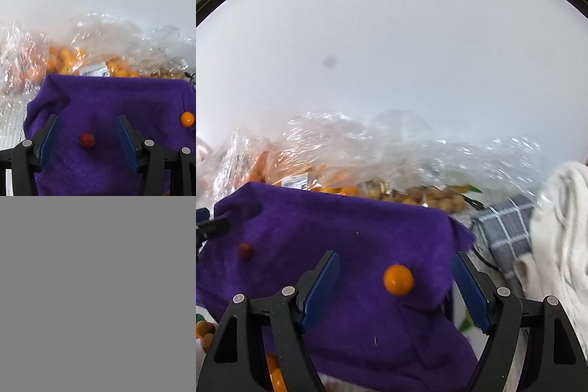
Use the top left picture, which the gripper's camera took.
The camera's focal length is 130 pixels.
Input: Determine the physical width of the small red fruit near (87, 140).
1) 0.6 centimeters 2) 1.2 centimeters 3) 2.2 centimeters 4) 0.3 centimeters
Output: 3)
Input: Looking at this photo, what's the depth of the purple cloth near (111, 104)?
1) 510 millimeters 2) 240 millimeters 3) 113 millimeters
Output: 2)
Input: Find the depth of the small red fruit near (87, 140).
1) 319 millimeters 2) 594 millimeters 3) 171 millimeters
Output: 3)
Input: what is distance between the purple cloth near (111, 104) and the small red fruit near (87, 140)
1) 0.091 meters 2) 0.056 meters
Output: 1)
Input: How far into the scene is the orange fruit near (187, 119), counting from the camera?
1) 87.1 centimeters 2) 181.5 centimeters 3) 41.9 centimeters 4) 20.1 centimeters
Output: 4)
